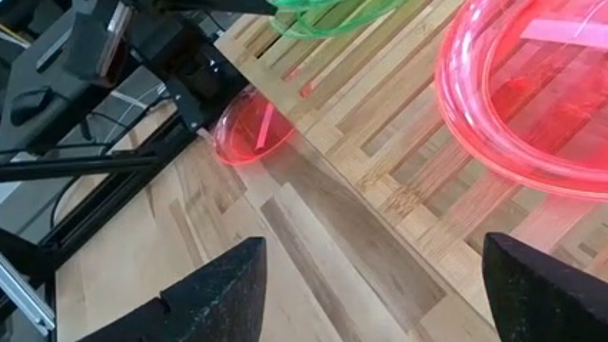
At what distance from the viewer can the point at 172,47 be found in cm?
62.3

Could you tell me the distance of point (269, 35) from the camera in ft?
1.204

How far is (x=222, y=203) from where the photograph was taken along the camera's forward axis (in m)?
0.573

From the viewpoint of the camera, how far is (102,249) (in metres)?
0.674

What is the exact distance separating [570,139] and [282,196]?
37.5 cm

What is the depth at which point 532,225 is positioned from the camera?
165mm

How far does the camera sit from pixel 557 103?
0.178 metres

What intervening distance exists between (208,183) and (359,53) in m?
0.379

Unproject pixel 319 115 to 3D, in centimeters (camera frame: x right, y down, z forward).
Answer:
(1.0, -3.3, 27.5)

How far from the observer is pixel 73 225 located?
2.389 feet

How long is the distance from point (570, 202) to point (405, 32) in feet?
0.480

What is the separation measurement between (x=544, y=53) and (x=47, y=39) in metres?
1.443

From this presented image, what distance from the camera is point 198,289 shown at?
0.076m

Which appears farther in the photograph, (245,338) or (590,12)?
(590,12)

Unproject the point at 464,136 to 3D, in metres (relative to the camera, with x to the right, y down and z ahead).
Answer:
(0.065, -0.014, 0.185)

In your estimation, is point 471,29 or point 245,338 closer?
point 245,338

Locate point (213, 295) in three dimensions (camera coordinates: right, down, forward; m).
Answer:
(-0.014, 0.020, 0.074)

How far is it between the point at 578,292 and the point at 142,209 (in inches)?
26.12

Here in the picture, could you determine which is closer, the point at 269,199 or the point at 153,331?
the point at 153,331

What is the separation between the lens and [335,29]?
311 mm

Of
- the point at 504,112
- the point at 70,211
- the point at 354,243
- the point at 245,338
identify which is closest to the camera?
the point at 245,338

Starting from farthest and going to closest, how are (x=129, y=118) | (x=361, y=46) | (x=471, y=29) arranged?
(x=129, y=118) → (x=361, y=46) → (x=471, y=29)

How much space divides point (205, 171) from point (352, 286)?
31.3cm
